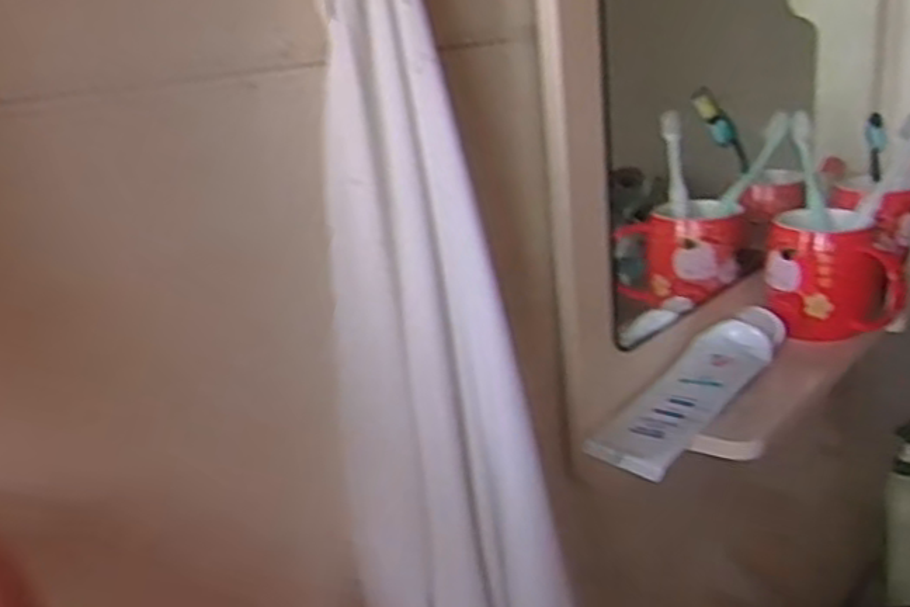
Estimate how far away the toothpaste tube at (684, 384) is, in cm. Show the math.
Opposite edges: (614, 468), (776, 315)
Real span ≈ 15.3 cm
Apparent span = √((776 - 614)² + (468 - 315)²) = 223 px
Focal length ≈ 920 px
Depth = focal length · real span / apparent span = 920 · 15.3 / 223 = 63.1 cm
